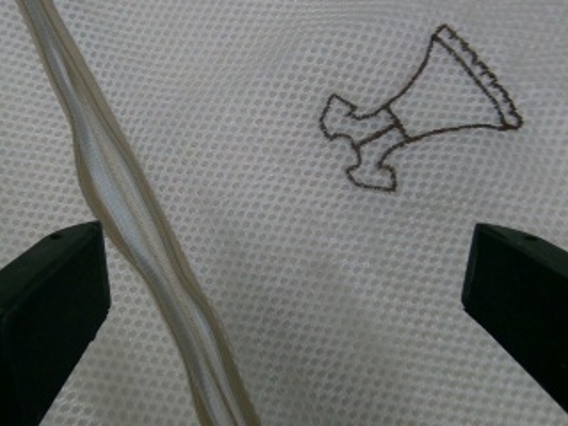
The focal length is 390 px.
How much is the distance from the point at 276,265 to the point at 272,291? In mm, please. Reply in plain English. ~11 mm
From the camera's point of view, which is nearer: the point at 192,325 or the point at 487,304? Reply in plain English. I'd say the point at 487,304.
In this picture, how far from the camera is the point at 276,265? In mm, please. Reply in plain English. It's about 155 mm away.
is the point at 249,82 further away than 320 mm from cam no
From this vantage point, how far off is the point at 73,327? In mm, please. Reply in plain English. It's 76 mm away.
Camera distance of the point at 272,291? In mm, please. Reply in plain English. 153 mm from the camera.
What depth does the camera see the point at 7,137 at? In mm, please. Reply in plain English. It's about 158 mm away.
